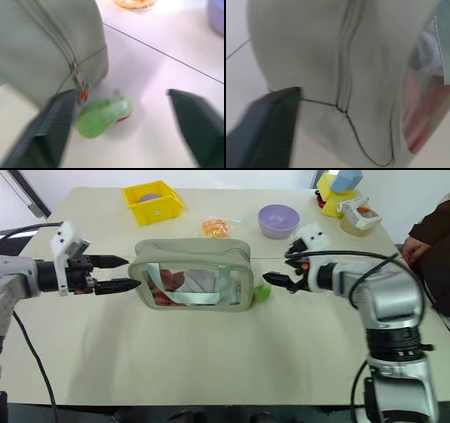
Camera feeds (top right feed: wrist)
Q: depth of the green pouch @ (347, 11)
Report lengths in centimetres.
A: 10.1
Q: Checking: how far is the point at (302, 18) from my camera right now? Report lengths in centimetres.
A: 10.7
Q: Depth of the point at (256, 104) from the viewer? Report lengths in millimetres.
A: 86
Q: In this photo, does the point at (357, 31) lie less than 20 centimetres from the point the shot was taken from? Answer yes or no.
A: yes
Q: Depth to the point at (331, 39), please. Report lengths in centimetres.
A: 11.0
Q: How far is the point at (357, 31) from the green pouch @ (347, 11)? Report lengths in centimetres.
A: 0.9
